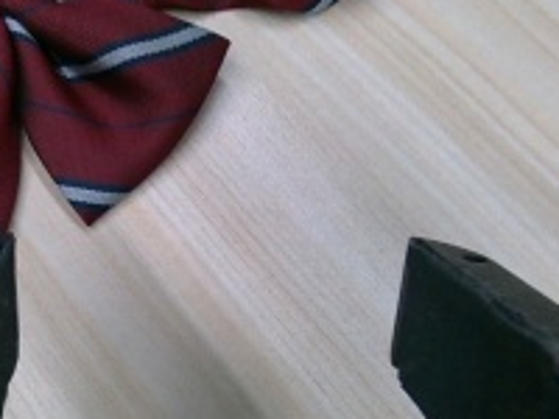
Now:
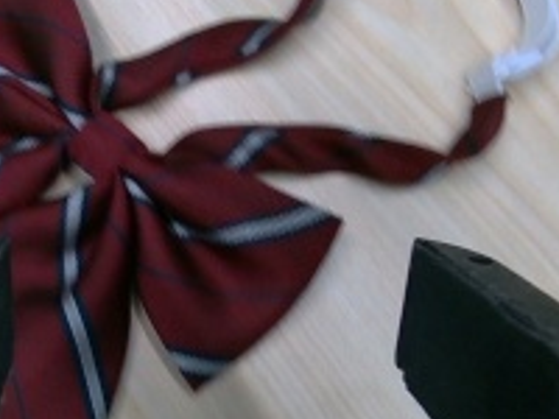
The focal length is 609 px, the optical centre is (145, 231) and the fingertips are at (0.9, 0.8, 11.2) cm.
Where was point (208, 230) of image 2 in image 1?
[92, 59]
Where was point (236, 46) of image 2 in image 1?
out of view
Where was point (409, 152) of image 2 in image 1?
out of view
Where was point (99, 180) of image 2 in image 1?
out of view
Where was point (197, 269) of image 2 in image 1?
[85, 102]
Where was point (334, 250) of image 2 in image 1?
[224, 72]
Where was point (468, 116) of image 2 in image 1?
out of view
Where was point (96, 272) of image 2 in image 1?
out of view
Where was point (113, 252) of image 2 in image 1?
out of view
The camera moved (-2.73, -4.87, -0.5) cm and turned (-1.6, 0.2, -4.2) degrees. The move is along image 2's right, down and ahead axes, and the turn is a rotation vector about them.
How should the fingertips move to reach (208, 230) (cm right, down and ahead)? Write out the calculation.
In image 1: (92, 59)
Lens distortion: small
Corrected for the turn = (92, 59) rotated by (1.6, -0.2, 4.2) degrees = (103, 37)
Disparity in y = 37 - 230 = -193 px
Pixels from centre = 37 - 231 = -194 px
Depth = (focal length × move down - pixels from centre × move ahead) / disparity = (609 × (-4.87) - (-194) × (-0.5)) / (-193) = (-2965.83 - 97) / (-193) = -3062.83 / (-193) = 15.9 cm
Right of the camera = (x - centre x) × depth / focal length = (208 - 145) × 15.9 / 609 = 1.6 cm
Down from the camera = (y - centre y) × depth / focal length = (230 - 231) × 15.9 / 609 = 0.0 cm
Offset = (right, down, depth) - fingertips = (1.6, 0.0, 15.9) - (0.9, 0.8, 11.2) = (0.7, -0.8, 4.7) cm
Between the fingers? no
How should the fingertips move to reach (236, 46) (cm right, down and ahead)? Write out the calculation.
In image 1: out of view, so can't triangulate
Depth ≈ 17.7 cm
Right of the camera = (x - centre x) × depth / focal length = (236 - 145) × 17.7 / 609 = 2.6 cm
Down from the camera = (y - centre y) × depth / focal length = (46 - 231) × 17.7 / 609 = -5.4 cm
Offset = (right, down, depth) - fingertips = (2.6, -5.4, 17.7) - (0.9, 0.8, 11.2) = (1.7, -6.2, 6.5) cm
Between the fingers? no
